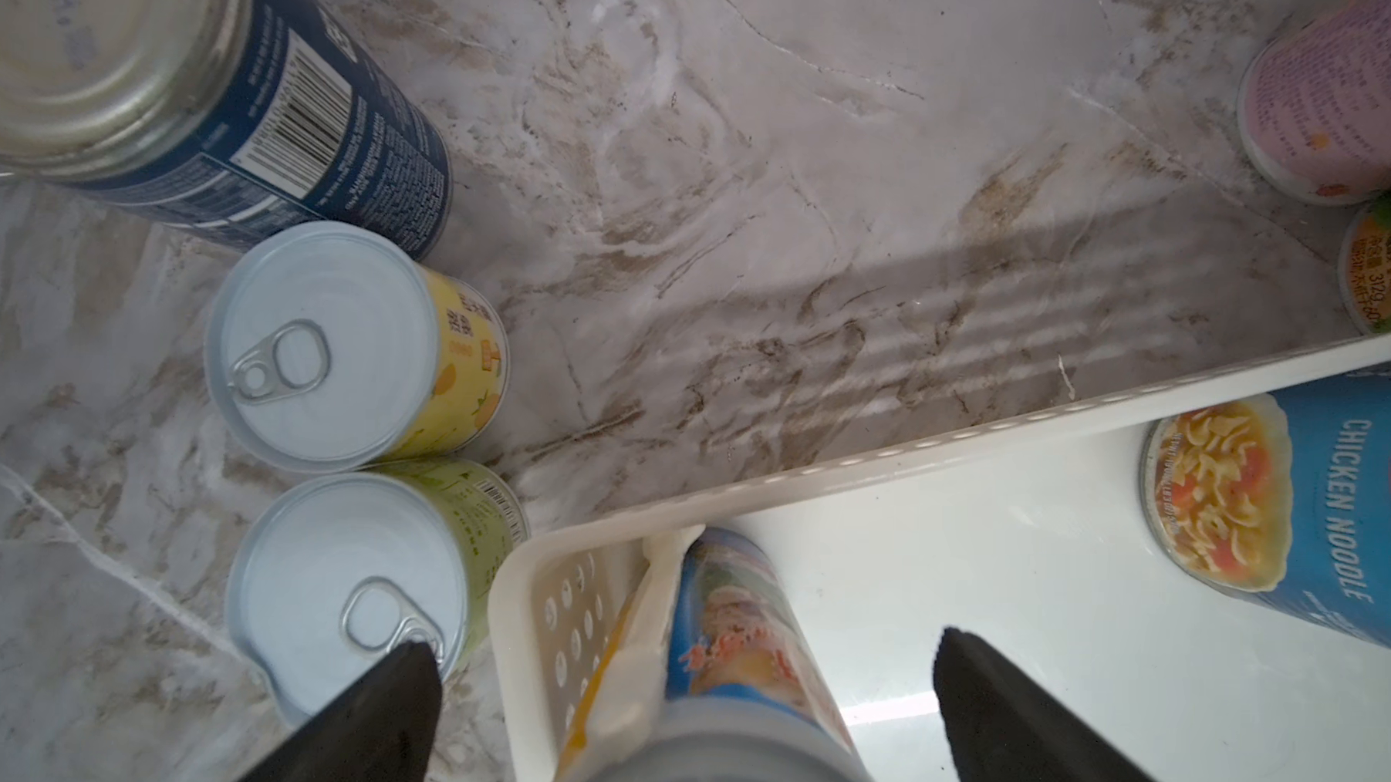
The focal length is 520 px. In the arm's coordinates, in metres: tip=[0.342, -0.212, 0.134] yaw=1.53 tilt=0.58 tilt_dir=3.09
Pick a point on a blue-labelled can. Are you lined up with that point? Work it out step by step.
Blue-labelled can: at (1291, 481)
Where the gripper would land: (688, 665)
Gap right in the picture ≈ 0.185 m
Gap up in the picture ≈ 0.025 m
Picture right, in the arm's axes = (cos(yaw), sin(yaw)) = (cos(1.53), sin(1.53)) = (0.041, 0.999)
Picture up, in the arm's axes = (-sin(yaw), cos(yaw)) = (-0.999, 0.041)
Move = gap right * picture right + gap up * picture up = 0.185 * (0.041, 0.999) + 0.025 * (-0.999, 0.041) = (-0.017, 0.186) m
New position = tip + move = (0.342, -0.212) + (-0.017, 0.186) = (0.325, -0.026) m
Length of the move = sqrt((-0.017)^2 + 0.186^2) = 0.187 m
Lined up (within 0.02 m)? 0.187 >= 0.02, so no
